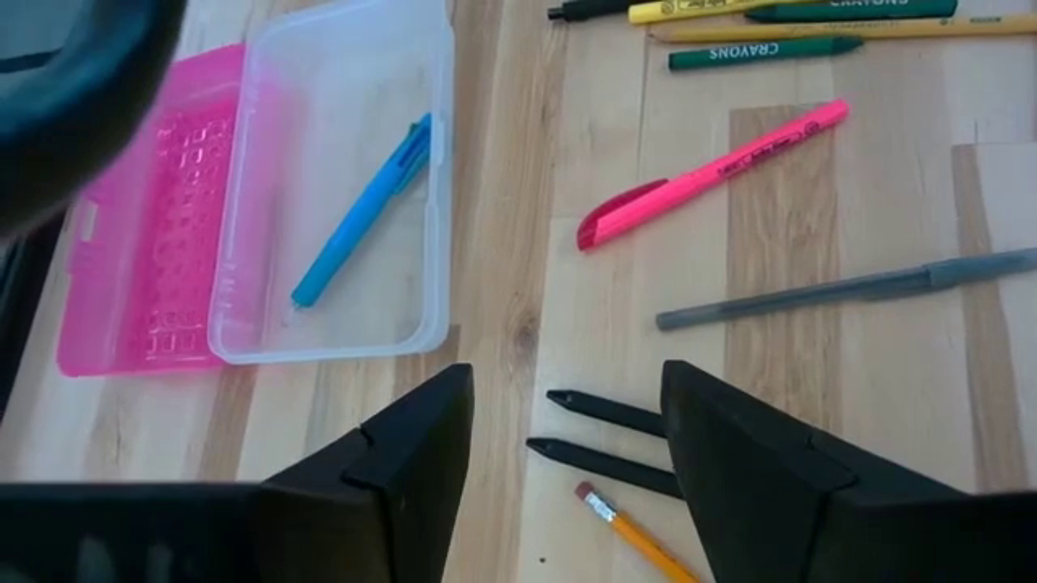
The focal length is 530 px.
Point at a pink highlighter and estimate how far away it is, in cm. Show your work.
Pixel: (713, 169)
Edge pixels: (577, 237), (845, 103)
Apparent span = √((845 - 577)² + (237 - 103)²) = 300 px
True span ≈ 13.6 cm
Distance from the camera = focal length · true span / apparent span = 530 · 13.6 / 300 = 24.0 cm
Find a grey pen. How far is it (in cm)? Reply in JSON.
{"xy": [843, 290], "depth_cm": 22.3}
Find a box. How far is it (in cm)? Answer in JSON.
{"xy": [349, 97], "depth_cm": 34.1}
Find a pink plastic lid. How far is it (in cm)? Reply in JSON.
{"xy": [146, 219], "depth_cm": 37.1}
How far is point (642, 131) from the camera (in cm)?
27.2
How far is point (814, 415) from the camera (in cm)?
21.8
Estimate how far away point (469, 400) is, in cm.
9.9
